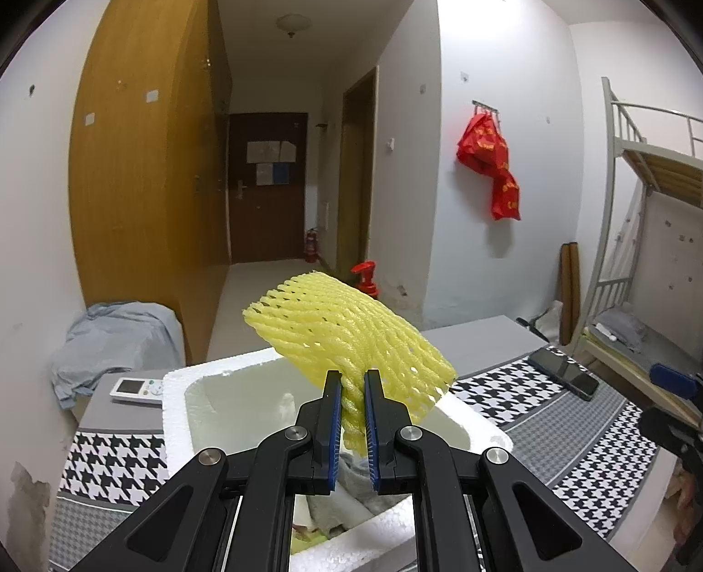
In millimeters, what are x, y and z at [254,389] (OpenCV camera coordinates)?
(-77, 81, 202)

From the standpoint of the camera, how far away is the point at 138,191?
941mm

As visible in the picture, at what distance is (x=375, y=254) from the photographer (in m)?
2.087

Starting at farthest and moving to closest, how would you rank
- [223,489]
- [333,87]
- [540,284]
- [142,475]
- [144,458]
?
1. [333,87]
2. [540,284]
3. [144,458]
4. [142,475]
5. [223,489]

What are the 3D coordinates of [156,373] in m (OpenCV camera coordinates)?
(-0.340, 0.145, 0.386)

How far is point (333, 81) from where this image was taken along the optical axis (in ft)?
8.887

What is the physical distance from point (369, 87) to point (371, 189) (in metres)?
0.910

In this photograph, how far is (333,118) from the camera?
2.775m

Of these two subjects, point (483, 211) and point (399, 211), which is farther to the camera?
point (399, 211)

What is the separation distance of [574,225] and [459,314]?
1.427 metres

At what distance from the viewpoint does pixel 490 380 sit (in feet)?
1.387

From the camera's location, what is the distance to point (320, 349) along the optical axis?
0.126 meters

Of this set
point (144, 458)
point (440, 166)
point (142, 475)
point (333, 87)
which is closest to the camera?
point (142, 475)

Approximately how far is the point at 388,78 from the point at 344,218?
4.890 ft

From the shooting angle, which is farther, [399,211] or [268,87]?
[268,87]

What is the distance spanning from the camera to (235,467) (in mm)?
64

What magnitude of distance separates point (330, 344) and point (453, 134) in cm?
145.3

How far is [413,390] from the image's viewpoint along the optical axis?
0.125m

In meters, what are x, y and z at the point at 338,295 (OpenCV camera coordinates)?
(-0.007, 0.005, 0.158)

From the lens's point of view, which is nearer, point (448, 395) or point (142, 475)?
point (448, 395)

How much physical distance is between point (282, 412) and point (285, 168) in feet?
12.191

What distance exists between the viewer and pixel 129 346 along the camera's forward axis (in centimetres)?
80.7

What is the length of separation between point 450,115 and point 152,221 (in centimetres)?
151.1
